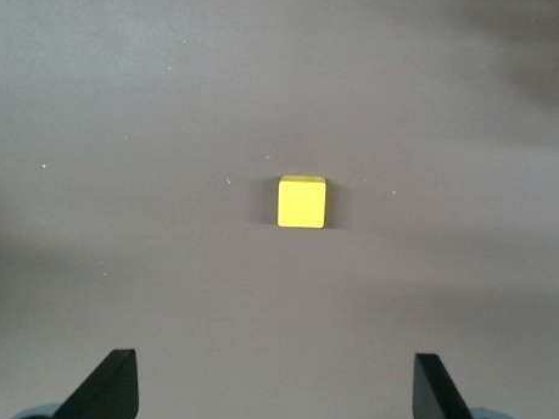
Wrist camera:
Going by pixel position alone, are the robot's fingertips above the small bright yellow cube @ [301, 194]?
no

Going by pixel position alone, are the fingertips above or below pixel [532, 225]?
below

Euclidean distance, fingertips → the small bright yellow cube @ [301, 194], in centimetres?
33.8

